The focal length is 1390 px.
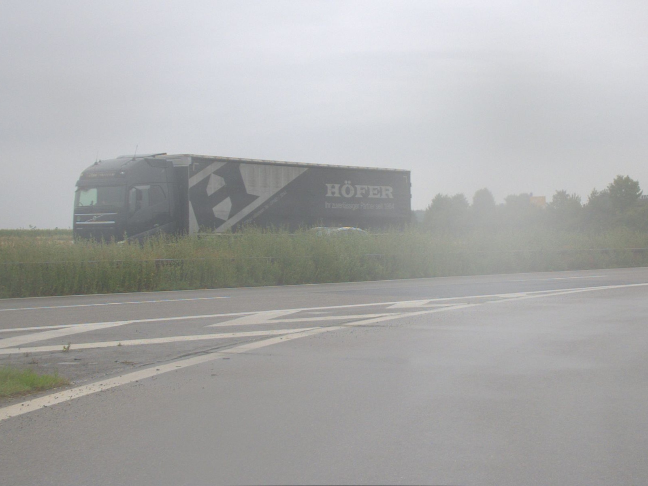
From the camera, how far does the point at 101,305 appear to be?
1001 inches

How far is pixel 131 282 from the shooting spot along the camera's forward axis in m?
32.0

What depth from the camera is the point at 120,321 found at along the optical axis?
2049 cm

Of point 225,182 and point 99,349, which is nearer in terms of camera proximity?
point 99,349

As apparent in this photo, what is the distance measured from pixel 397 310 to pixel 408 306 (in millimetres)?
1076

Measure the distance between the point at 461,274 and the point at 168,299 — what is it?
1815cm

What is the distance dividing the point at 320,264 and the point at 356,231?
14.8ft

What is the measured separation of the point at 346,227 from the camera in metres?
42.1

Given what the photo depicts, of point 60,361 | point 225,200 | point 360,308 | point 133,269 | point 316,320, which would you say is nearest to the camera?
point 60,361

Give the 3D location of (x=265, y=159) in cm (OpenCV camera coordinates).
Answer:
(-206, -291, 4869)

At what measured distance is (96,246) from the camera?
1267 inches

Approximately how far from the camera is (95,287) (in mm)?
31292

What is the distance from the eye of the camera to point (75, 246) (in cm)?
3185

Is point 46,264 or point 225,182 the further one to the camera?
point 225,182

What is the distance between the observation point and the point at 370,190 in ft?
177

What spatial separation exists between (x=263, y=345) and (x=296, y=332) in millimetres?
2091

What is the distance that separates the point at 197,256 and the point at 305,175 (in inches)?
638

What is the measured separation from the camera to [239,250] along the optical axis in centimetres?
3600

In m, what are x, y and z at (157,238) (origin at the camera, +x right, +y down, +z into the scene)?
(-4.35, -0.13, 36.40)

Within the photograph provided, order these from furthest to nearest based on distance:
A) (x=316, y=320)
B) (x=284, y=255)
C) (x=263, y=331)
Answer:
(x=284, y=255), (x=316, y=320), (x=263, y=331)

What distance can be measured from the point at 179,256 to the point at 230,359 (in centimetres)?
1976

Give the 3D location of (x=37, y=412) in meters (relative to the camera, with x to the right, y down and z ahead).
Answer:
(-2.21, 1.30, 10.76)

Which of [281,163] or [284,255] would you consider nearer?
[284,255]
